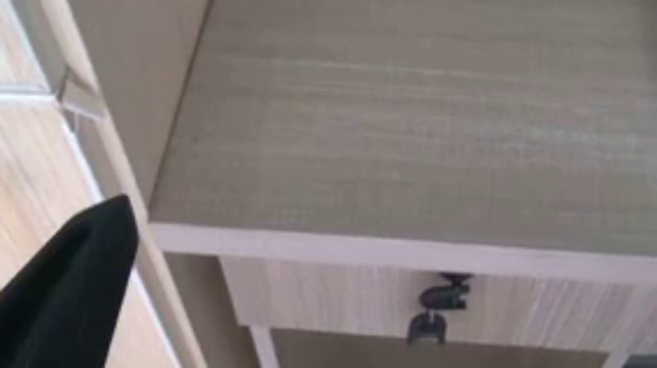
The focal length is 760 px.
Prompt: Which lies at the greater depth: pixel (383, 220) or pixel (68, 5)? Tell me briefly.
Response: pixel (383, 220)

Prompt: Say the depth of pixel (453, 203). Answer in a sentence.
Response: It's about 42.6 centimetres away.

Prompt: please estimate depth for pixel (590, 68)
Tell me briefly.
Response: 49.1 centimetres, roughly.

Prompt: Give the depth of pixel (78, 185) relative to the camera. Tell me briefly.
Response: 37.4 centimetres or so.

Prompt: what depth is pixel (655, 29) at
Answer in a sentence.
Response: It's about 51.2 centimetres away.

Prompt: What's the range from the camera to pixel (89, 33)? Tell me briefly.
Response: 33.5 centimetres from the camera.

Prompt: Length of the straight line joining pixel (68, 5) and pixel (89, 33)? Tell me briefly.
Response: roughly 2.3 centimetres

